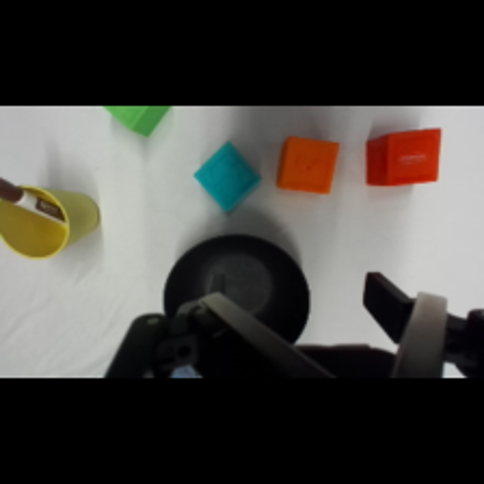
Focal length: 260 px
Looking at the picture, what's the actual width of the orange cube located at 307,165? Around 57 mm.
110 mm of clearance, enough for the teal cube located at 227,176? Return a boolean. True
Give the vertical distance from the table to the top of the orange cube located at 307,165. Around 49 mm.
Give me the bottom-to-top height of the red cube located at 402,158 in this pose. Around 52 mm.
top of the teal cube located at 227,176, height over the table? Around 49 mm.
